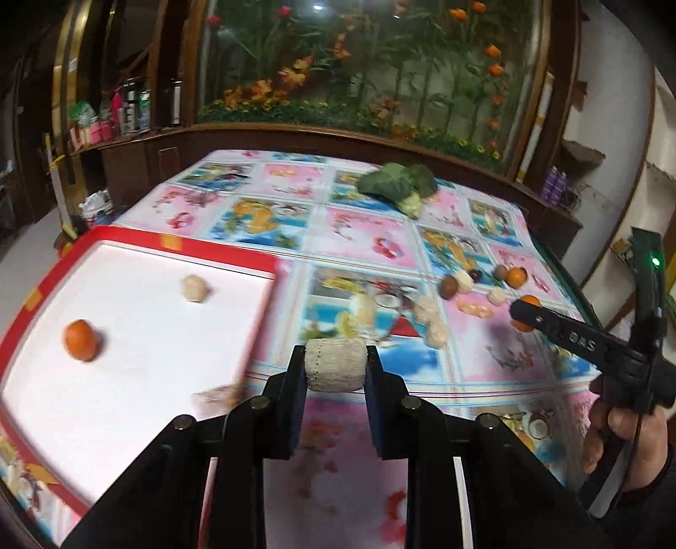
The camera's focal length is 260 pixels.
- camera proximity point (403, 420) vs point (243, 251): point (403, 420)
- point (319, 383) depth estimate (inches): 4
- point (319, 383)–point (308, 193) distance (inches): 15
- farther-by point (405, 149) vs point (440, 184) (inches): 22
